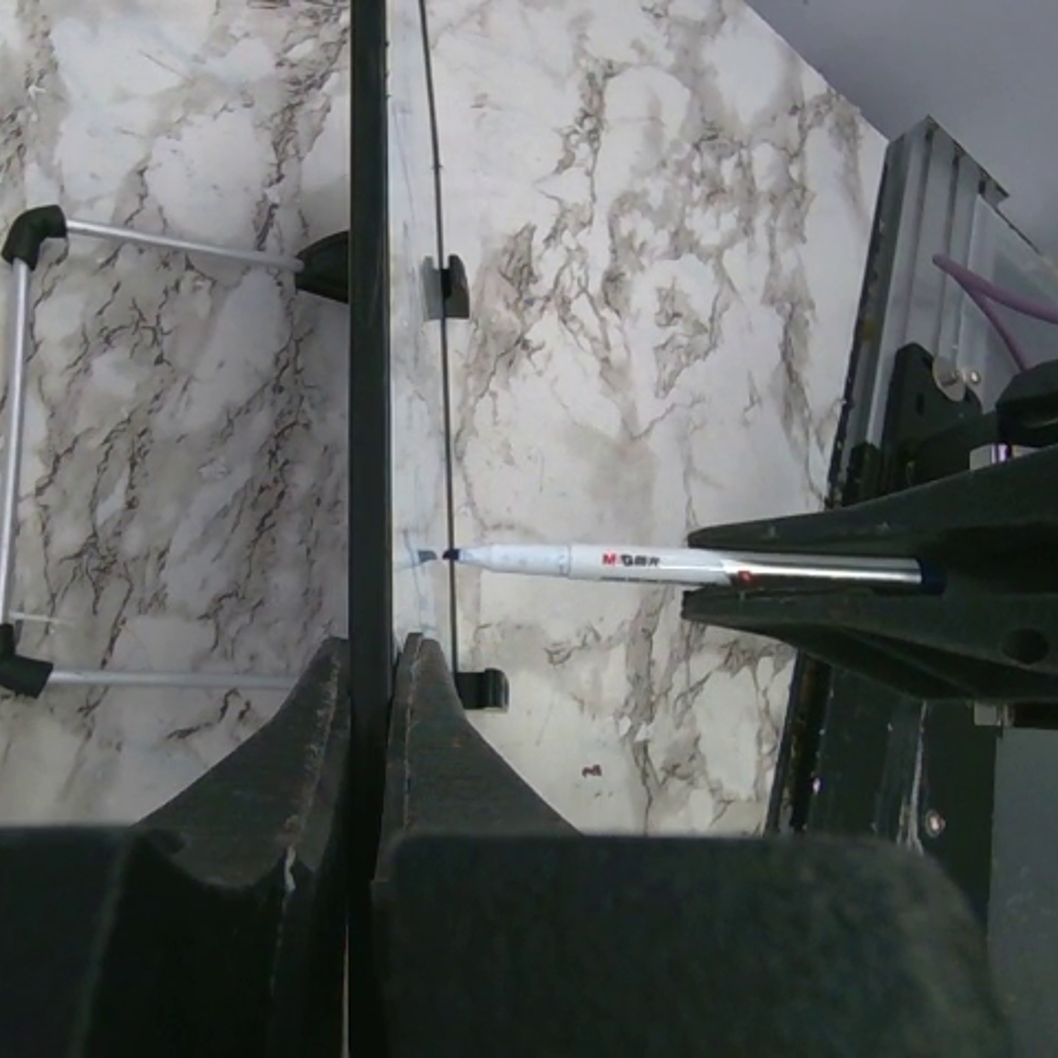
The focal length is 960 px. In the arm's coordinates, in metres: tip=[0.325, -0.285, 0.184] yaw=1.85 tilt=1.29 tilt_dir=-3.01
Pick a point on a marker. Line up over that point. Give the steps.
Marker: pixel (752, 571)
Spot straight below the gripper: (145, 791)
Gap right in the picture ≈ 0.119 m
Gap up in the picture ≈ 0.045 m
Picture right, in the arm's axes = (cos(yaw), sin(yaw)) = (cos(1.85), sin(1.85)) = (-0.276, 0.961)
Picture up, in the arm's axes = (-sin(yaw), cos(yaw)) = (-0.961, -0.276)
Move = gap right · picture right + gap up · picture up = 0.119 · (-0.276, 0.961) + 0.045 · (-0.961, -0.276) = (-0.076, 0.102) m
New position = tip + move = (0.325, -0.285) + (-0.076, 0.102) = (0.249, -0.183) m
Length of the move = √((-0.076)² + 0.102²) = 0.127 m
Lined up to begin with (within 0.02 m)? 0.127 ≥ 0.02, so no
